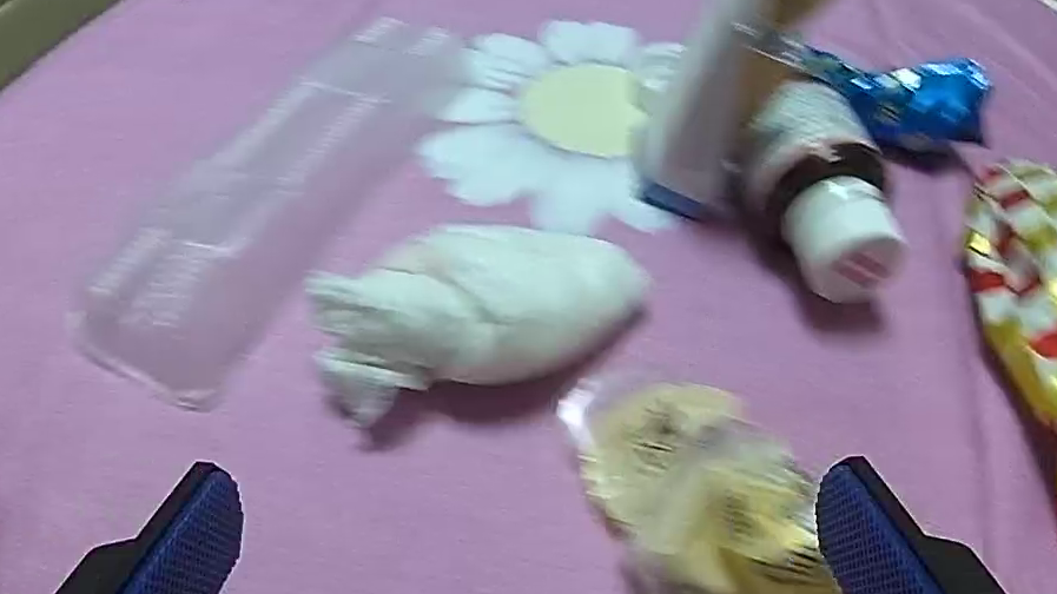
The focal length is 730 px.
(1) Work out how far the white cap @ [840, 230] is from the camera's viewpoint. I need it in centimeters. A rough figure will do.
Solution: 19
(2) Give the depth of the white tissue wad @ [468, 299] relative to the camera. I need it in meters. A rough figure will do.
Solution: 0.17
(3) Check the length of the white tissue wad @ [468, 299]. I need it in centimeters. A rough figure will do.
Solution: 8
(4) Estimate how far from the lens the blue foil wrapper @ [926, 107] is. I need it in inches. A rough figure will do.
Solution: 10
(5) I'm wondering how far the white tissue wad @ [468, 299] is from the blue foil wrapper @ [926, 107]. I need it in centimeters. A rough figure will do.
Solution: 20
